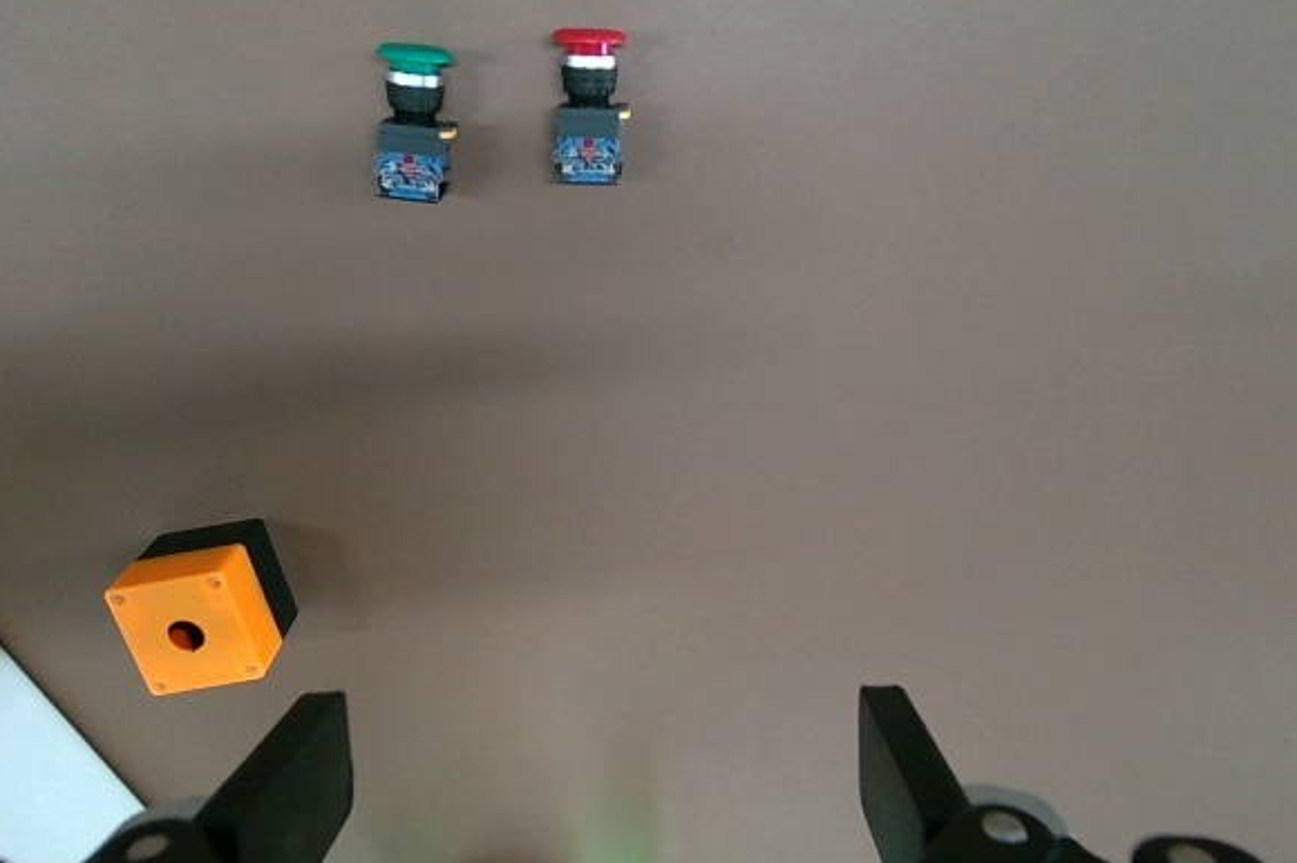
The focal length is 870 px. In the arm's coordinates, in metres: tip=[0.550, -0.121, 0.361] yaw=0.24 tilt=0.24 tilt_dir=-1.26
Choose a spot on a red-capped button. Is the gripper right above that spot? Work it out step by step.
Red-capped button: pixel (580, 39)
Where the gripper would land: (624, 271)
Error right in the image: about -0.018 m
Error up in the image: about 0.127 m
Image right, in the arm's axes = (cos(yaw), sin(yaw)) = (cos(0.24), sin(0.24)) = (0.971, 0.238)
Image up, in the arm's axes = (-sin(yaw), cos(yaw)) = (-0.238, 0.971)
Move = error right * image right + error up * image up = -0.018 * (0.971, 0.238) + 0.127 * (-0.238, 0.971) = (-0.048, 0.119) m
Goal = tip + move = (0.550, -0.121) + (-0.048, 0.119) = (0.502, -0.002) m
Length of the move = sqrt((-0.048)^2 + 0.119^2) = 0.128 m
Lined up (within 0.02 m)? 0.128 >= 0.02, so no
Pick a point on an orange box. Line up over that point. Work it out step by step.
Orange box: pixel (202, 609)
Where the gripper would land: (624, 271)
Error right in the image: about -0.253 m
Error up in the image: about -0.184 m
Image right, in the arm's axes = (cos(yaw), sin(yaw)) = (cos(0.24), sin(0.24)) = (0.971, 0.238)
Image up, in the arm's axes = (-sin(yaw), cos(yaw)) = (-0.238, 0.971)
Move = error right * image right + error up * image up = -0.253 * (0.971, 0.238) + (-0.184) * (-0.238, 0.971) = (-0.202, -0.239) m
Goal = tip + move = (0.550, -0.121) + (-0.202, -0.239) = (0.348, -0.360) m
Length of the move = sqrt((-0.202)^2 + (-0.239)^2) = 0.313 m
Lined up before moving (within 0.02 m)? 0.313 >= 0.02, so no
